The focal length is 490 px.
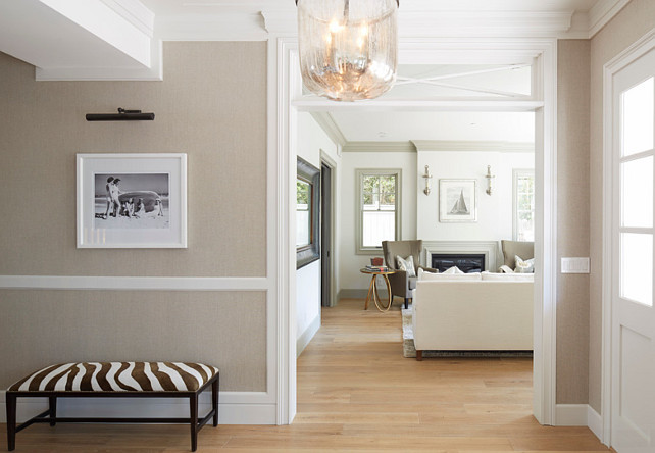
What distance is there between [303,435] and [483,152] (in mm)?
6412

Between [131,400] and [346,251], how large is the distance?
18.3ft

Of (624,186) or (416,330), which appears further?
(416,330)

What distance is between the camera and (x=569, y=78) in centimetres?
307

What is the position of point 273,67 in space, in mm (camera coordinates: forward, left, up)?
(3100, 336, 996)

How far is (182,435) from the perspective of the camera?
3.00 metres

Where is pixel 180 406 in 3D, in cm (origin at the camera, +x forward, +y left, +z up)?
(316, 94, -115)

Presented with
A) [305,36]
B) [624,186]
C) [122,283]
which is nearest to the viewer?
[305,36]

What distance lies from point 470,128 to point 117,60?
5.31 meters

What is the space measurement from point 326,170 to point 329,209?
587 mm

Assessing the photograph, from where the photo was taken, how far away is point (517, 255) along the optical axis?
7863 millimetres

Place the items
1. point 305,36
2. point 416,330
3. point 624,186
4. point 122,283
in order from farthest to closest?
point 416,330
point 122,283
point 624,186
point 305,36

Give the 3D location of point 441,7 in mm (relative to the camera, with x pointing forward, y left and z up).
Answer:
(2965, -683, 1315)

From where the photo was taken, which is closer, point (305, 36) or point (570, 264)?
point (305, 36)

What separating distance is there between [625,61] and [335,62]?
1925 millimetres

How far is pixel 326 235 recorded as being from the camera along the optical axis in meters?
7.46

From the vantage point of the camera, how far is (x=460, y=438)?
9.69 ft

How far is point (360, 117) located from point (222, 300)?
12.7ft

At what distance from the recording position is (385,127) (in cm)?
697

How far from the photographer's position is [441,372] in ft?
13.9

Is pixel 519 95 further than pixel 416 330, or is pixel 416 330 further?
pixel 416 330

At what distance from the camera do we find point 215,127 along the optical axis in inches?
123

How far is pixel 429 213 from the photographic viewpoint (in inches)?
325
